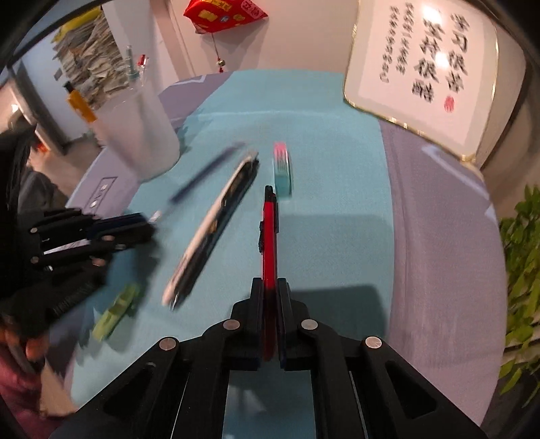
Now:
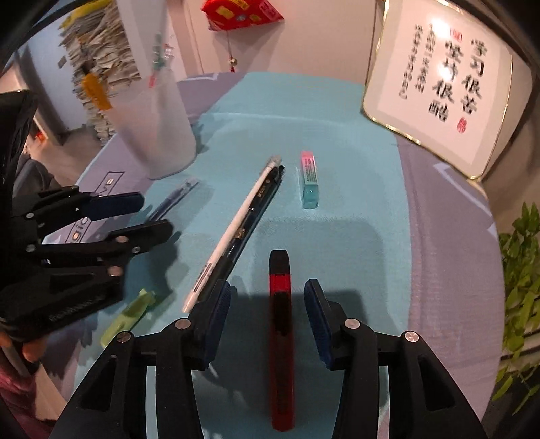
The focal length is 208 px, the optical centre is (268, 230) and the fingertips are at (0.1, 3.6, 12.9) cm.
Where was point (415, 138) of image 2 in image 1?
[400, 122]
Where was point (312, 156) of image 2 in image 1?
[285, 148]
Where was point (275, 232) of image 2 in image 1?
[248, 225]
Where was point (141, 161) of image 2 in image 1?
[129, 167]
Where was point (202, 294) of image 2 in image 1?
[178, 285]
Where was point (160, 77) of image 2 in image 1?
[136, 87]
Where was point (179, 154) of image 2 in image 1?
[163, 157]
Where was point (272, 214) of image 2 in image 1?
[245, 207]
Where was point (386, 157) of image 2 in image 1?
[368, 143]
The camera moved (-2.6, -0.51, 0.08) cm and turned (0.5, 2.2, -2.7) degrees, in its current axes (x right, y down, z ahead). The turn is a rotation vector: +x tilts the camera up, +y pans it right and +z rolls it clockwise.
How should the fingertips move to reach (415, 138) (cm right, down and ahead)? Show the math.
Match in image 1: (400, 122)
Lens distortion: too large to triangulate
Depth by eye ≈ 19.6 cm
Right of the camera ≈ 18.6 cm
Down from the camera ≈ -11.6 cm
Offset = (right, down, depth) − fingertips = (18.6, -11.6, 19.6) − (0.1, 3.6, 12.9) = (18.5, -15.2, 6.7) cm
If I closed now, would that point be between the fingertips? no
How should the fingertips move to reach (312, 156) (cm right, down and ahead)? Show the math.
Match in image 1: (285, 148)
Lens distortion: small
Without the rotation = (285, 148) rotated by (-0.5, -2.2, 2.7) degrees = (281, 151)
Parallax in x = 281 − 312 = -31 px
Pixels from centre = 281 − 268 = 13 px
Depth = (focal length × move right − pixels from centre × move ahead) / parallax = (208 × (-2.6) − 13 × 0.08) / (-31) = (-540.8 − 1.04) / (-31) = -541.84 / (-31) = 17.5 cm
Right of the camera ≈ 3.9 cm
Down from the camera ≈ -6.6 cm
Offset = (right, down, depth) − fingertips = (3.9, -6.6, 17.5) − (0.1, 3.6, 12.9) = (3.8, -10.2, 4.6) cm
If I closed now, would that point be between the fingertips? no
